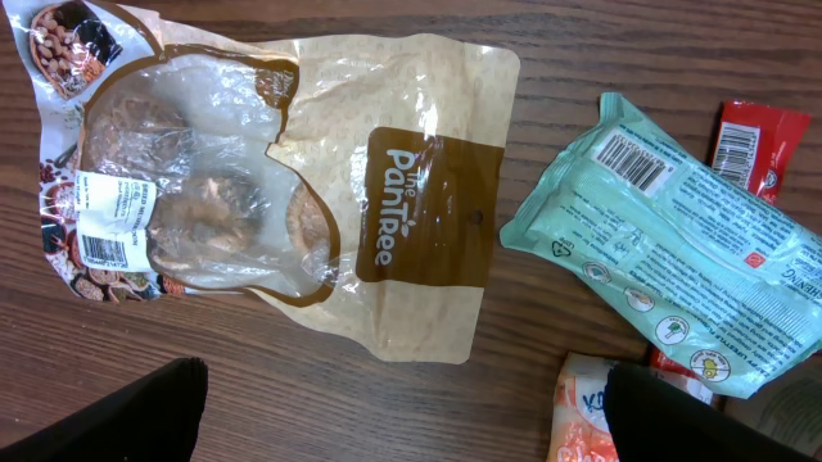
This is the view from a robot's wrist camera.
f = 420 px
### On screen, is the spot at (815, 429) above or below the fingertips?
below

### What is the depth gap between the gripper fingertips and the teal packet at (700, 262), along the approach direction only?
2.9 inches

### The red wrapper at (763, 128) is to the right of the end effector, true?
yes

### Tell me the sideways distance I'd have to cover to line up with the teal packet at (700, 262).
4.6 inches to the right

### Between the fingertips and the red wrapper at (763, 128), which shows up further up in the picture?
the red wrapper at (763, 128)

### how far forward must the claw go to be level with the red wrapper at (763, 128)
4.3 inches

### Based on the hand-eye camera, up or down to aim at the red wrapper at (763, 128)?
up

